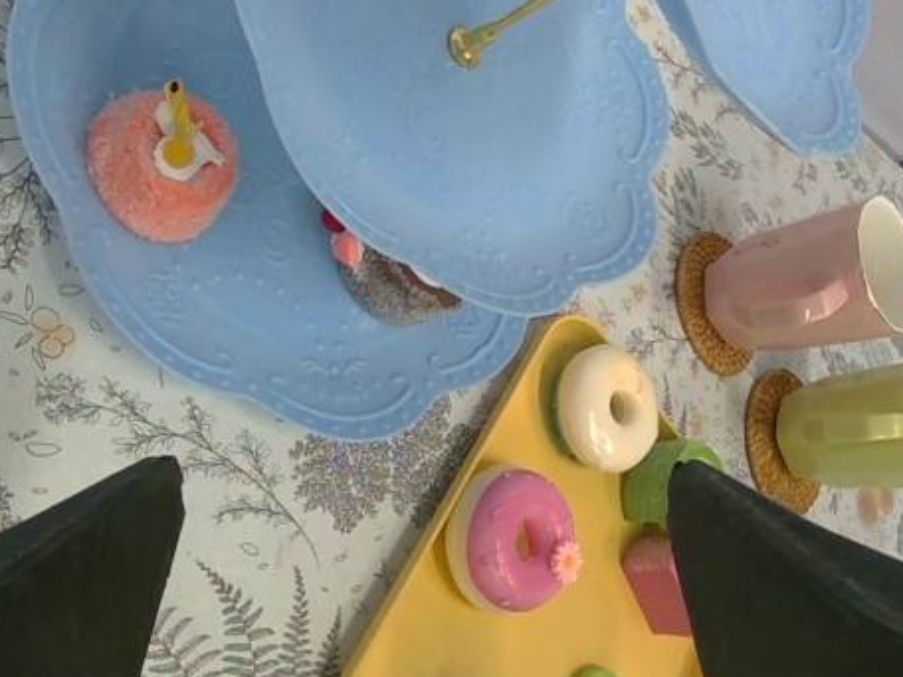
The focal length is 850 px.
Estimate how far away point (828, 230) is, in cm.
48.6
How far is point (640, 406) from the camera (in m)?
0.461
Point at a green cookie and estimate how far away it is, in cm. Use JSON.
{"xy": [646, 480], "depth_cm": 47.4}
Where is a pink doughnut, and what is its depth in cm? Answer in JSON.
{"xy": [511, 505], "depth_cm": 38.9}
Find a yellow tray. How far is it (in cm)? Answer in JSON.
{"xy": [460, 652], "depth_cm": 39.5}
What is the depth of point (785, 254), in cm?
50.6
